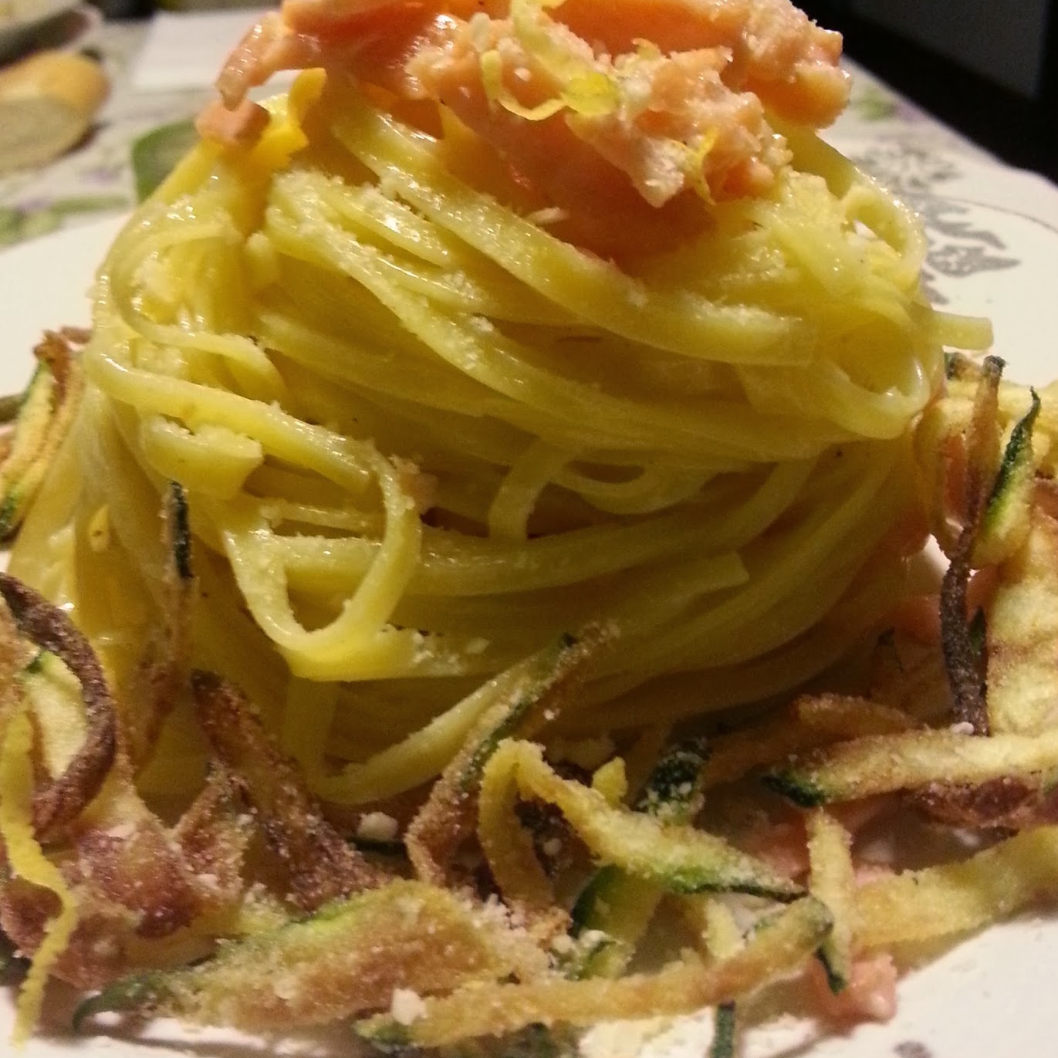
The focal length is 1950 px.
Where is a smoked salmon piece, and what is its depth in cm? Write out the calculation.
Location: (555, 59)
Edge pixels: (268, 14), (841, 108)
Size in pixels = sqrt((841 - 268)**2 + (108 - 14)**2) = 581 px
Physical size ~ 5.8 cm
Distance from the camera = focal length * physical size / size in pixels = 1950 * 5.8 / 581 = 19.5 cm
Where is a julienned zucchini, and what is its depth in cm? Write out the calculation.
Location: (616, 991)
Edge pixels: (364, 1036), (820, 943)
Size in pixels = sqrt((820 - 364)**2 + (1036 - 943)**2) = 465 px
Physical size ~ 4.0 cm
Distance from the camera = focal length * physical size / size in pixels = 1950 * 4.0 / 465 = 16.8 cm
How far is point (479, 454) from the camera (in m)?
0.20
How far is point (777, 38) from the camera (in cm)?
19.9
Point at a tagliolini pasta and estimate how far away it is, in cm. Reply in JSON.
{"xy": [485, 529], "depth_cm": 20.4}
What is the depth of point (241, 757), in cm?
18.8
